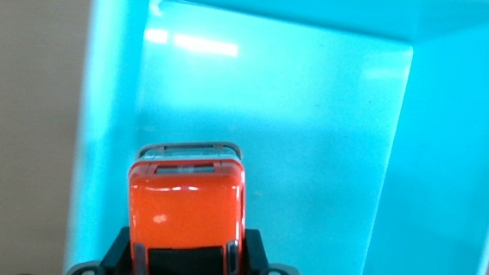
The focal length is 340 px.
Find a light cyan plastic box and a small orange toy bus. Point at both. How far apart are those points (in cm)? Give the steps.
Light cyan plastic box: at (342, 70), depth ~ 27.6 cm
Small orange toy bus: at (187, 185), depth ~ 12.3 cm
Difference in the image plane ~ 13.4 cm
Depth difference = 27.6 - 12.3 = 15.3 cm
Straight-line distance = sqrt(difference in the image plane**2 + depth difference**2) = sqrt(13.4**2 + 15.3**2) = 20.3 cm
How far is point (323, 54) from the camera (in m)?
0.273
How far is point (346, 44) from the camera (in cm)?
27.3
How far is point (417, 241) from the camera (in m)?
0.241
